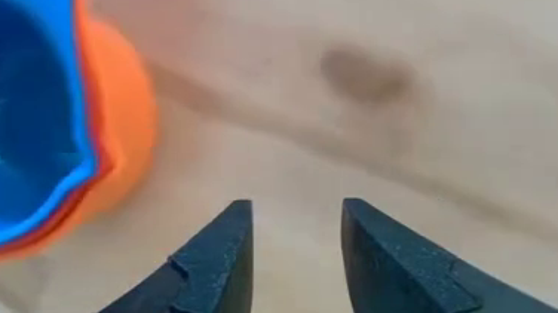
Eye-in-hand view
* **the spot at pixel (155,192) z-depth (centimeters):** 19.3
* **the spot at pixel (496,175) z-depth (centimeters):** 17.3
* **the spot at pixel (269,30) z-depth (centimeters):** 17.9
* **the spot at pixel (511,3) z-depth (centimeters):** 16.7
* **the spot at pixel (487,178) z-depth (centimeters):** 17.4
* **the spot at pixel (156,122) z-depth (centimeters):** 18.7
